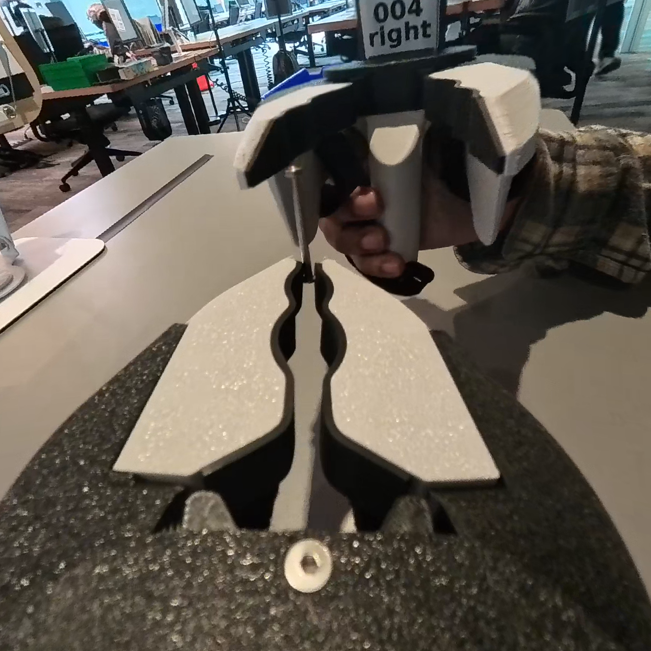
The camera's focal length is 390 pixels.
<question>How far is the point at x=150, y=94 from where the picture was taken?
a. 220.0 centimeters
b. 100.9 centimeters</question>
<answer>a</answer>
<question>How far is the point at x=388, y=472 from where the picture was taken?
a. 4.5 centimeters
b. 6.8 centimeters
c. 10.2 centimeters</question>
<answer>b</answer>
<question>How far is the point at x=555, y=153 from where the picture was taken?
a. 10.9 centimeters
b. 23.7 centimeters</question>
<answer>b</answer>
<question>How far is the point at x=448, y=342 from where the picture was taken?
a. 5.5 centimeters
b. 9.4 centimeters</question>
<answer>b</answer>
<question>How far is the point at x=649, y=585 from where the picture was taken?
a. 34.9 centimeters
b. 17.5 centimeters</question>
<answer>b</answer>
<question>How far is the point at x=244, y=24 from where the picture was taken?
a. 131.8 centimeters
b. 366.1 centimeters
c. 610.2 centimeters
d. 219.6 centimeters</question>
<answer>b</answer>
